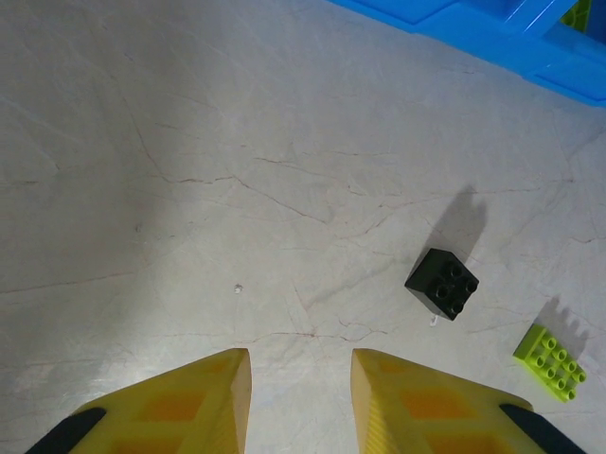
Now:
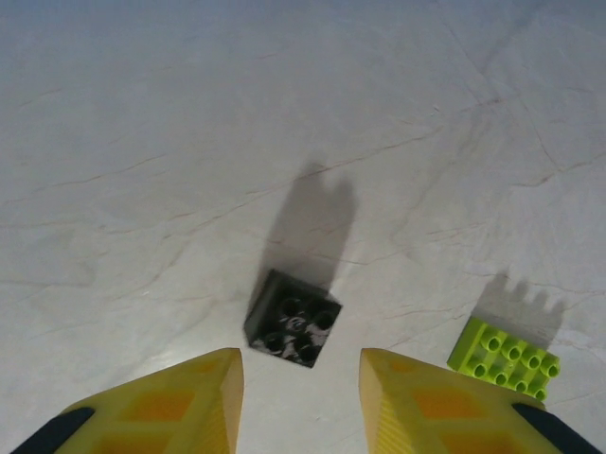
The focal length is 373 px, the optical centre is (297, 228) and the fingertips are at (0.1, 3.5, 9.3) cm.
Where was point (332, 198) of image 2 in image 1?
[474, 212]
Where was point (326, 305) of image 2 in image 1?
[470, 278]
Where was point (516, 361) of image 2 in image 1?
[559, 363]
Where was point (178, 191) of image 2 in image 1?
[395, 179]
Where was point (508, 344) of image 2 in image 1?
[558, 348]
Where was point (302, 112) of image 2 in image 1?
[471, 153]
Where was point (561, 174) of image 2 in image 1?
[599, 240]
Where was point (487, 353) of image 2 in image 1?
[544, 350]
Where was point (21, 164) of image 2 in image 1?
[319, 132]
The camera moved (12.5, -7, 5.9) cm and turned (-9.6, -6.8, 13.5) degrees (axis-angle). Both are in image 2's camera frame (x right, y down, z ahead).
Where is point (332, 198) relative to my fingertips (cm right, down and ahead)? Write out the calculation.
Same point in image 1: (474, 212)
Lens distortion: small
With the camera's turn undone = (474, 212) rotated by (9.6, 6.8, -13.5) degrees = (521, 94)
Parallax in x = 521 - 332 = 189 px
Pixels from centre = 521 - 297 = 224 px
Depth = (focal length * move right - pixels from centre * move ahead) / parallax = (373 * 12.5 - 224 * 5.9) / 189 = (4662.5 - 1321.6) / 189 = 3340.9 / 189 = 17.7 cm
Right of the camera = (x - centre x) * depth / focal length = (332 - 297) * 17.7 / 373 = 1.7 cm
Down from the camera = (y - centre y) * depth / focal length = (198 - 228) * 17.7 / 373 = -1.4 cm
From the fingertips = (right, down, depth) - fingertips = (1.7, -1.4, 17.7) - (0.1, 3.5, 9.3) = (1.6, -4.9, 8.4) cm
Between the fingers? no
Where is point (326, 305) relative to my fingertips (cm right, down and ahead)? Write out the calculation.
Same point in image 1: (470, 278)
Lens distortion: small
With the camera's turn undone = (470, 278) rotated by (9.6, 6.8, -13.5) degrees = (527, 167)
Parallax in x = 527 - 326 = 201 px
Pixels from centre = 527 - 297 = 230 px
Depth = (focal length * move right - pixels from centre * move ahead) / parallax = (373 * 12.5 - 230 * 5.9) / 201 = (4662.5 - 1357) / 201 = 3305.5 / 201 = 16.4 cm
Right of the camera = (x - centre x) * depth / focal length = (326 - 297) * 16.4 / 373 = 1.3 cm
Down from the camera = (y - centre y) * depth / focal length = (305 - 228) * 16.4 / 373 = 3.4 cm
From the fingertips = (right, down, depth) - fingertips = (1.3, 3.4, 16.4) - (0.1, 3.5, 9.3) = (1.2, -0.1, 7.1) cm
Between the fingers? no
